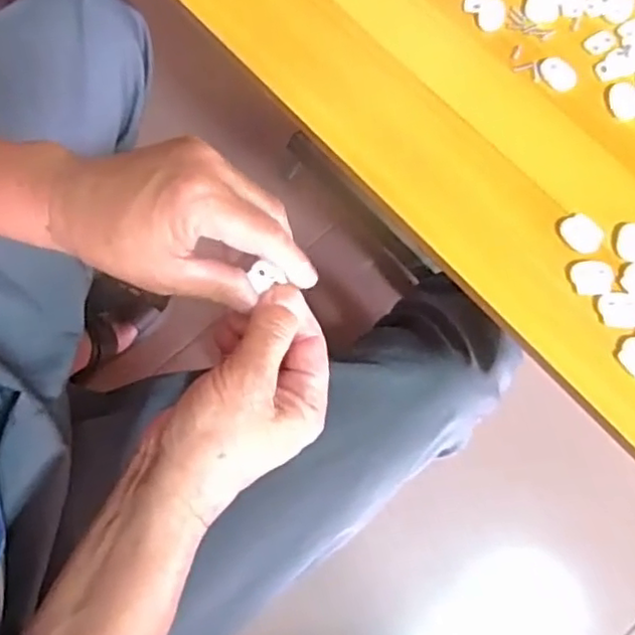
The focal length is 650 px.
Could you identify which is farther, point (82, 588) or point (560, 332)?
point (560, 332)

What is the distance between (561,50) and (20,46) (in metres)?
0.40

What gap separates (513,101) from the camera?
1.351 feet

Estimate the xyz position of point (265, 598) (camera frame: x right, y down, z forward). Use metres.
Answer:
(-0.034, 0.170, 0.421)

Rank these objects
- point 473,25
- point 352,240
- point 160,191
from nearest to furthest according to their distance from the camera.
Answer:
point 160,191 → point 473,25 → point 352,240

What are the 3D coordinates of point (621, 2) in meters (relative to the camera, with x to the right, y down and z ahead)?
(0.196, -0.206, 0.422)

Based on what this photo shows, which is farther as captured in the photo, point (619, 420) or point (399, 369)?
point (399, 369)

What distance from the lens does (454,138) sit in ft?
1.33

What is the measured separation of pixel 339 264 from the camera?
90.0cm

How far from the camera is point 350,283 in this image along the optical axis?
0.90 m

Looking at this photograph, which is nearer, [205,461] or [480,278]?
[205,461]

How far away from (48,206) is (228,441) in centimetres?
14.7

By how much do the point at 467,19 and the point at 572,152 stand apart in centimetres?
11.0

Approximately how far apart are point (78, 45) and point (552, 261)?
400 mm

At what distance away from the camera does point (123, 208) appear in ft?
1.00

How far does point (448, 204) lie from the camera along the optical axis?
1.305 feet

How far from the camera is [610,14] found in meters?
0.42

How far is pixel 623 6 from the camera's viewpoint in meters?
0.42

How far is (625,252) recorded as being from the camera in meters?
0.39

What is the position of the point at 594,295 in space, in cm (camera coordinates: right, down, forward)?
(15.6, -1.5, 38.8)

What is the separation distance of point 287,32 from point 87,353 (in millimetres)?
497

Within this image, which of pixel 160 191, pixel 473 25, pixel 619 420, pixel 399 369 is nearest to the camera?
pixel 160 191

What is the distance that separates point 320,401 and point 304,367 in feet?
0.06
